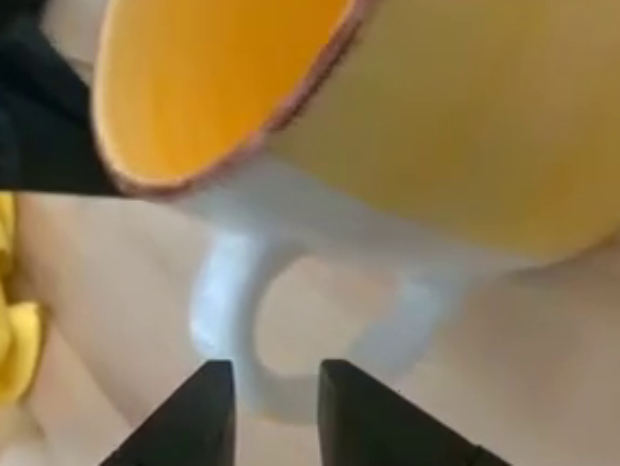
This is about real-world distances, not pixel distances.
dist the spot at pixel x=122, y=166 to the spot at pixel x=268, y=160 ... 4cm
distance from camera to the spot at pixel x=608, y=199 ... 15cm
depth at the spot at pixel x=122, y=166 ... 12cm
which farther the spot at pixel x=442, y=53 or the spot at pixel x=220, y=35 ... The spot at pixel x=220, y=35
